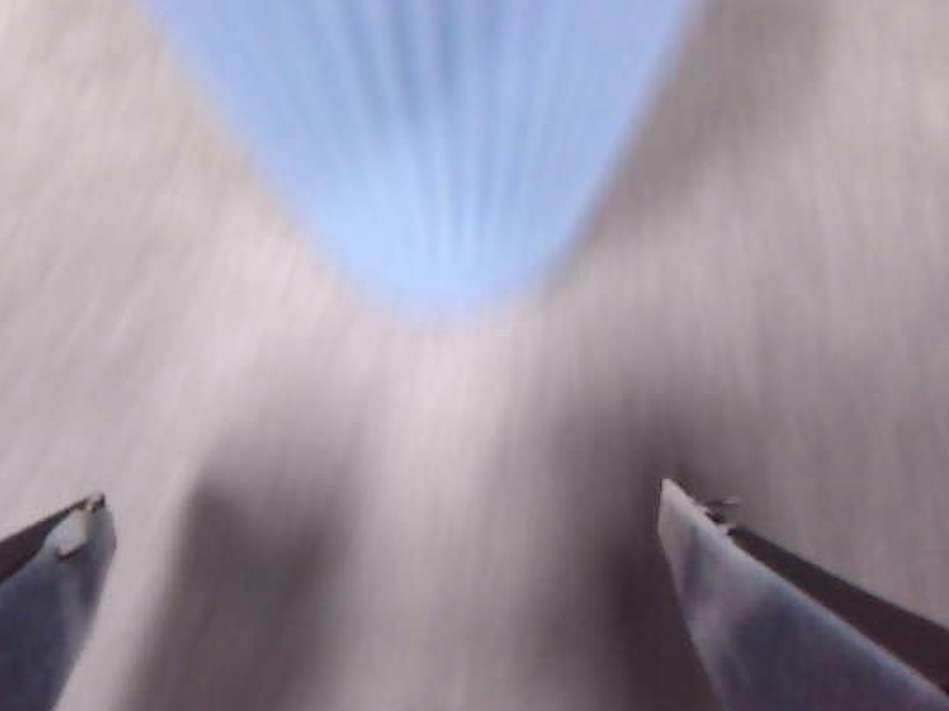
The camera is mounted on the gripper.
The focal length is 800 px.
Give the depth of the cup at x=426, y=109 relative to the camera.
3 inches

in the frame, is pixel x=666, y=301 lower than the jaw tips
no

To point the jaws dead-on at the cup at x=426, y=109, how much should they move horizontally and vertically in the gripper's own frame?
right by 0 inches and up by 3 inches

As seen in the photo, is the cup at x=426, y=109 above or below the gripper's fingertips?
above

